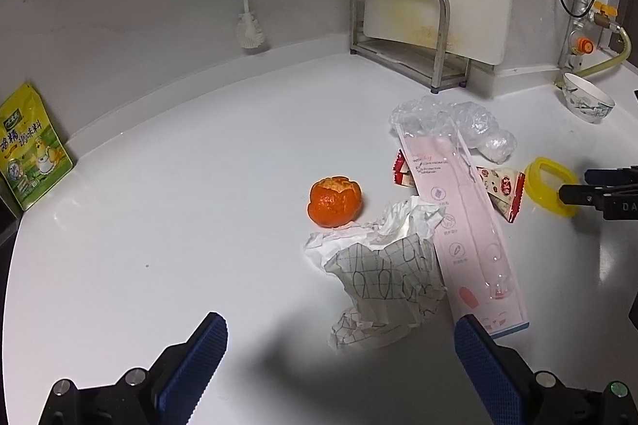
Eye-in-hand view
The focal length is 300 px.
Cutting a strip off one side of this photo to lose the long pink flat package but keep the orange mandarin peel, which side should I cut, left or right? right
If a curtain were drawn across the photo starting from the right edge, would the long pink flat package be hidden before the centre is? yes
